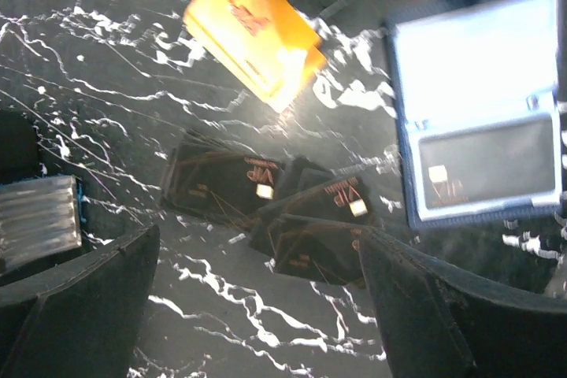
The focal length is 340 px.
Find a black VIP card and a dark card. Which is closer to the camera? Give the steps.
Black VIP card: pixel (490, 164), depth ~ 23.8 cm
Dark card: pixel (318, 243), depth ~ 27.4 cm
Depths: 23.8 < 27.4
Closer to the camera: black VIP card
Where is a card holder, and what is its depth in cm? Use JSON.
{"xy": [473, 53], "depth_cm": 22.4}
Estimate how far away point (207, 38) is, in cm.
25.5
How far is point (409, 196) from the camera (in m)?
0.257
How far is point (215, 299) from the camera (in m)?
0.309
